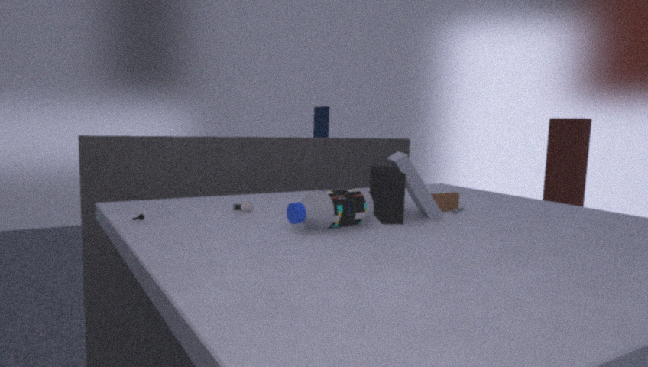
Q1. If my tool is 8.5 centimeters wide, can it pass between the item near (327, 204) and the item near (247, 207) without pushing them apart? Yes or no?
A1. Yes

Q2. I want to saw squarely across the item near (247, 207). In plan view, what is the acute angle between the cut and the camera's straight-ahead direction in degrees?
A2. 21°

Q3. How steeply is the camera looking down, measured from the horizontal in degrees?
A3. 7°

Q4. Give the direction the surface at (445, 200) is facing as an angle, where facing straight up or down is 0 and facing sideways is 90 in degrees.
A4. 90°

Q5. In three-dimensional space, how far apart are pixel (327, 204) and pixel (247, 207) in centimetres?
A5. 19.1 centimeters

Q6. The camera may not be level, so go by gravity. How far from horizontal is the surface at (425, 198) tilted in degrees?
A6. 90°

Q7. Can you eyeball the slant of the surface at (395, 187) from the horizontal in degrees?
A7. 90°

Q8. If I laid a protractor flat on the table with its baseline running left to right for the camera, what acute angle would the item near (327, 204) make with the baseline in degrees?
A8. 38°

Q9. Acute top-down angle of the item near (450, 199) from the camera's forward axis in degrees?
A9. 57°

